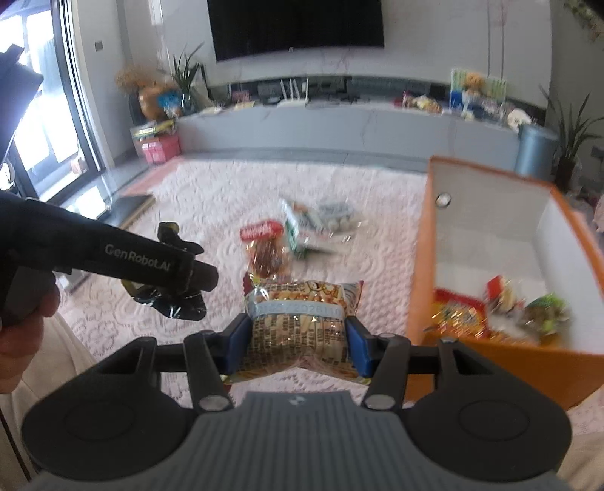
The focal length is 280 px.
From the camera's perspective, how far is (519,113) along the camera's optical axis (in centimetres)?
116.9

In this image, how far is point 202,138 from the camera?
2.02 metres

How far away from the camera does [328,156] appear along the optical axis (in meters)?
1.73

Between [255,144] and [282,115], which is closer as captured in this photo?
[282,115]

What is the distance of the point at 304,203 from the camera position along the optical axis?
19.91 inches

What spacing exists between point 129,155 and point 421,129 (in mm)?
2677

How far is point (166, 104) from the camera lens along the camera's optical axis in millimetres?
1943

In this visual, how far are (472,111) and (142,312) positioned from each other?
6.097 feet

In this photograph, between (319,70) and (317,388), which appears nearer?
(317,388)

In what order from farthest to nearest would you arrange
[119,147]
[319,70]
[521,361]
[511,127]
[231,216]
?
[119,147], [319,70], [511,127], [231,216], [521,361]

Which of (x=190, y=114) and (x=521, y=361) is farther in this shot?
(x=190, y=114)

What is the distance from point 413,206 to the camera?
18.43 inches

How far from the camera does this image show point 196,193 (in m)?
0.58

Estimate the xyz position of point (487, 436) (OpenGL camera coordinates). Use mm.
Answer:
(40, -38, -41)

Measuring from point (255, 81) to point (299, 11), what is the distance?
685 mm

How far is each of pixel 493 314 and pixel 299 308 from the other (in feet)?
0.87

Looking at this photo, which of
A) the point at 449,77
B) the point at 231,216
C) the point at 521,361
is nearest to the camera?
the point at 521,361

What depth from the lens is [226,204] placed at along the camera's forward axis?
53.3 centimetres

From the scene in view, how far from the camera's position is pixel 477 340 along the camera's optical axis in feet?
0.49

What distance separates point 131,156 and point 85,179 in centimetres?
55.4

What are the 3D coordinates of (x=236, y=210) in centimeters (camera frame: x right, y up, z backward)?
(-11.1, 8.2, -50.9)

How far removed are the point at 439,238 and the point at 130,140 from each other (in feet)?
9.91

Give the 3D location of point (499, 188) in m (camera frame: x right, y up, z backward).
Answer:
(0.299, 0.098, -0.335)
